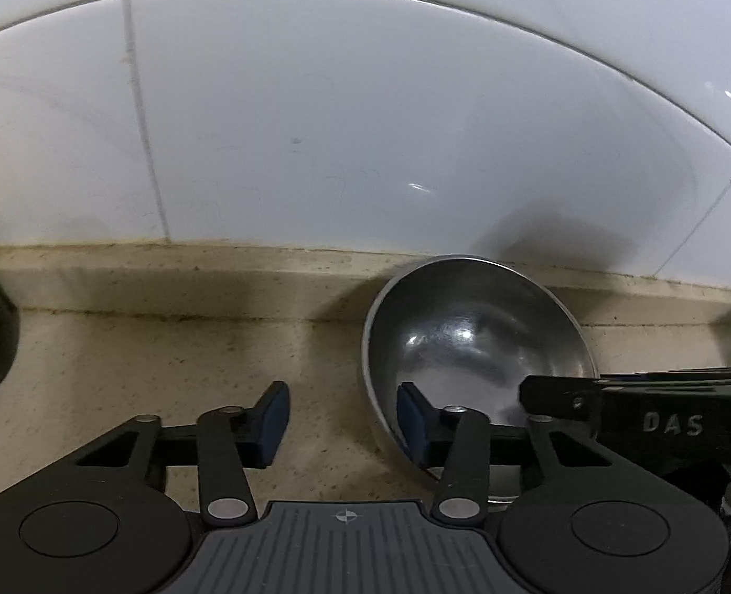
What distance separates the speckled beige counter located at 189,366 from the camera?
a) 283 mm
b) 187 mm
b

I'm trying to tell which is farther from the camera, the surface at 293,169 or the surface at 680,313.
a) the surface at 293,169
b) the surface at 680,313
b

The surface at 322,72 is how far from the camera?
a) 69 mm
b) 23 mm
c) 40 mm
d) 120 mm
d

Range to the surface at 450,295?
a) 92 mm
b) 347 mm
c) 47 mm
d) 178 mm
d

So which is further, the surface at 139,117 or the surface at 616,207?
a) the surface at 139,117
b) the surface at 616,207
b

What's the distance to the surface at 368,132 from the camera position?
a) 97 mm
b) 142 mm
b

How far would I have to move to get from the surface at 293,169 to the speckled beige counter located at 189,366 in a straight line?
a) 113 mm
b) 192 mm
a

Using depth, how far is the surface at 450,295 from the surface at 680,313?
a) 413 mm
b) 257 mm
b

